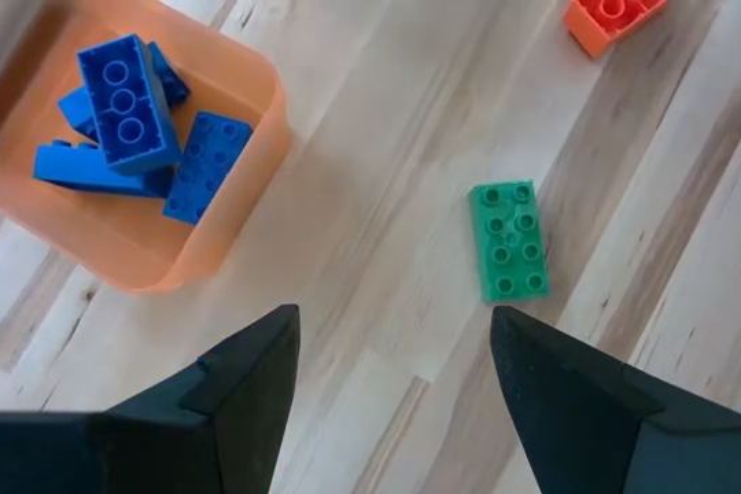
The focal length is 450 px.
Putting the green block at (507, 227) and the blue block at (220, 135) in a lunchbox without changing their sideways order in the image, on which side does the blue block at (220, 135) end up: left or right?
Left
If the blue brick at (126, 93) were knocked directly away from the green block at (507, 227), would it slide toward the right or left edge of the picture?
Left
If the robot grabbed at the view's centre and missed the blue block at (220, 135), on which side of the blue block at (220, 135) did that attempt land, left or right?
Right
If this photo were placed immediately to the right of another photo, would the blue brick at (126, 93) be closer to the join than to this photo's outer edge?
Yes
